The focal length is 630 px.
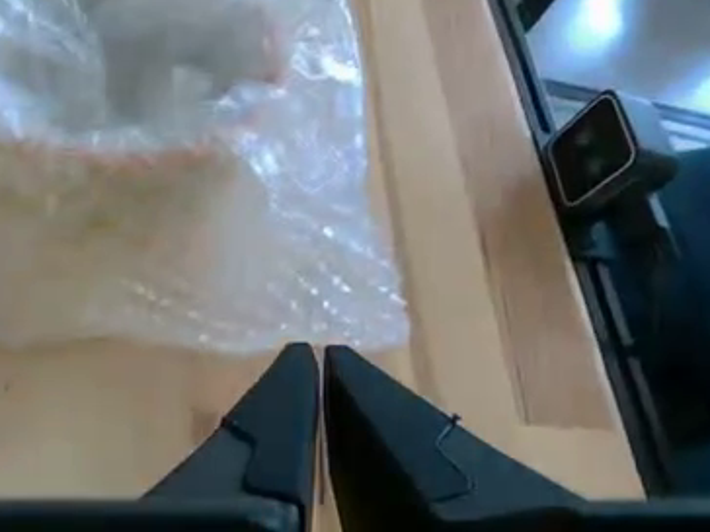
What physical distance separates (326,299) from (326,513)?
81mm

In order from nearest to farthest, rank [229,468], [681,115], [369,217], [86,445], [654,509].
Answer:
1. [654,509]
2. [229,468]
3. [86,445]
4. [369,217]
5. [681,115]

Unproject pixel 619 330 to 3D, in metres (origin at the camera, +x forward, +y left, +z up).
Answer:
(0.313, -0.121, -0.030)

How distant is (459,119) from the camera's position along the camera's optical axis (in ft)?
1.14

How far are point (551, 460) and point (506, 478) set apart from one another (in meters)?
0.21

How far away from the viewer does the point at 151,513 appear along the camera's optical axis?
33mm

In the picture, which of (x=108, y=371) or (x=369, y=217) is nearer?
(x=108, y=371)

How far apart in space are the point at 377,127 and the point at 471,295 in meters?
0.10

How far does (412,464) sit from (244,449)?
1.8cm

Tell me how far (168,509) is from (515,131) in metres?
0.35

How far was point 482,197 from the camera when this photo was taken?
1.062 ft

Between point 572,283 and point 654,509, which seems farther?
point 572,283

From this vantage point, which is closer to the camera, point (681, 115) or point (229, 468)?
point (229, 468)

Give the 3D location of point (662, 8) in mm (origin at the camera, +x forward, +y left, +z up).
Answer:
(2276, -1019, 866)

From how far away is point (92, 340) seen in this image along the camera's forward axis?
0.21 meters

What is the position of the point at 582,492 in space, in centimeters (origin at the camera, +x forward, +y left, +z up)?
(26.1, -8.8, -8.9)

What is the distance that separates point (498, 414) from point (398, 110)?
0.16m

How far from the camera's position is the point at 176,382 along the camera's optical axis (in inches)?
8.60

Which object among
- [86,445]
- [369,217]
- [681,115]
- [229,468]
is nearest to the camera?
[229,468]

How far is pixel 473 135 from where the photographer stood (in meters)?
0.35

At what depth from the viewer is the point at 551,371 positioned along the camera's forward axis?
286 millimetres

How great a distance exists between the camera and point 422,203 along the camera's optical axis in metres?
0.31

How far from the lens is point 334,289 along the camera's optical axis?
257 millimetres
